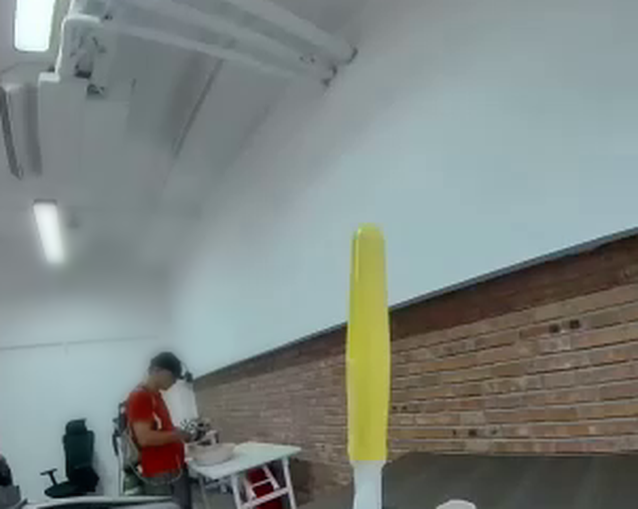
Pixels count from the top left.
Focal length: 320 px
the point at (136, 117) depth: 2.323 meters
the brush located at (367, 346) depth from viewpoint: 0.100 meters
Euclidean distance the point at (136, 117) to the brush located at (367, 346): 2.822 meters
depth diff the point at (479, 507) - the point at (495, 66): -0.480 meters
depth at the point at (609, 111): 0.725 meters
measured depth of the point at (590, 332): 0.772 meters
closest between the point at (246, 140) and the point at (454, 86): the point at (454, 86)
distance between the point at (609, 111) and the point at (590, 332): 0.685 meters
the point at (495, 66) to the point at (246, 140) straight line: 2.006 meters
